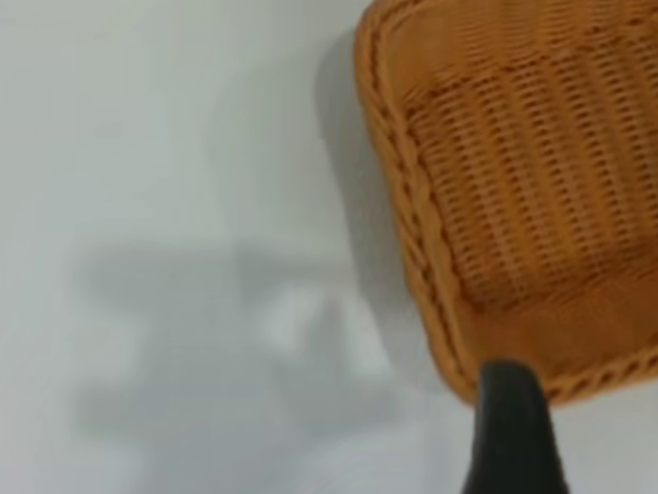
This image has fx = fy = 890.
**Question:** Quick one: depth of pixel (10, 144)?
A) 46 centimetres
B) 87 centimetres
**Answer:** A)

**Question:** Quick one: depth of pixel (422, 98)?
A) 24 centimetres
B) 48 centimetres
C) 97 centimetres
**Answer:** B)

**Question:** Quick one: depth of pixel (5, 340)?
A) 10 centimetres
B) 22 centimetres
C) 46 centimetres
D) 5 centimetres
**Answer:** C)

**Question:** Quick one: depth of pixel (642, 229)?
A) 49 centimetres
B) 69 centimetres
C) 35 centimetres
**Answer:** A)

**Question:** Quick one: depth of pixel (570, 78)?
A) 49 centimetres
B) 213 centimetres
C) 102 centimetres
**Answer:** A)

**Question:** Quick one: depth of pixel (211, 317)?
A) 24 centimetres
B) 47 centimetres
**Answer:** B)

**Question:** Guess how far pixel (513, 16) is from the lens.
A) 29 centimetres
B) 71 centimetres
C) 45 centimetres
**Answer:** C)

